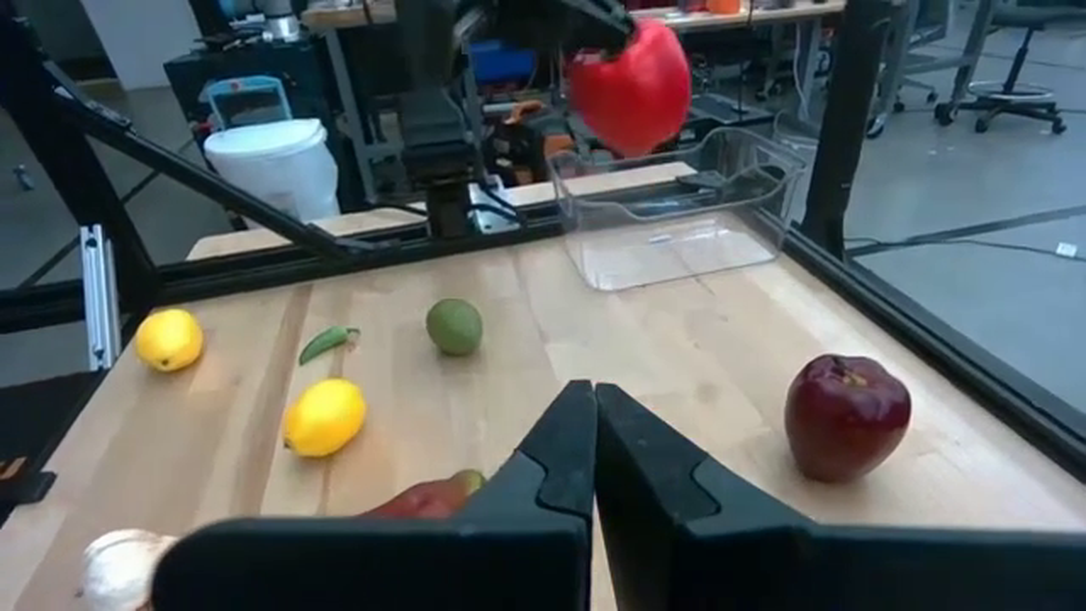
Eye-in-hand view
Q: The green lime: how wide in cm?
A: 5.1
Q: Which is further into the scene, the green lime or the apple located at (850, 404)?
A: green lime
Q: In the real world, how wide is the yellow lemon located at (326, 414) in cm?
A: 6.1
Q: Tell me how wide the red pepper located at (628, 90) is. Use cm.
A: 7.4
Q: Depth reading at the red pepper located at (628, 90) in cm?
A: 35.2
